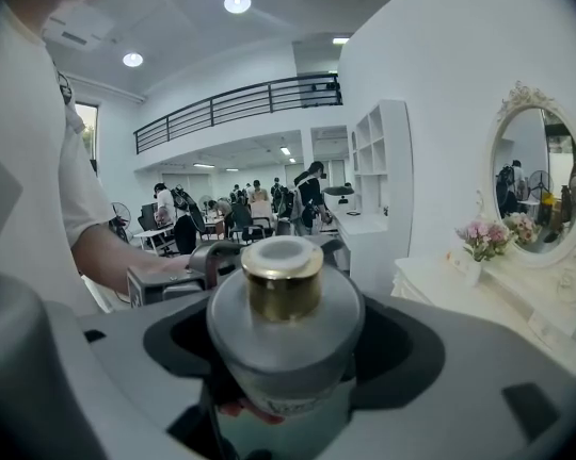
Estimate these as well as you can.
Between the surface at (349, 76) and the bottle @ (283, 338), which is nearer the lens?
The bottle @ (283, 338)

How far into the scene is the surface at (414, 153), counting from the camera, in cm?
102.4 centimeters

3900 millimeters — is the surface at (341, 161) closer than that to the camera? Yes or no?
No

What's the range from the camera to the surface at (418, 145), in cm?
94.2 centimeters

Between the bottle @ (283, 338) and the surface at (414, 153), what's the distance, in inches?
61.2 inches

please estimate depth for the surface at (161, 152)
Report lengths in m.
3.497 meters

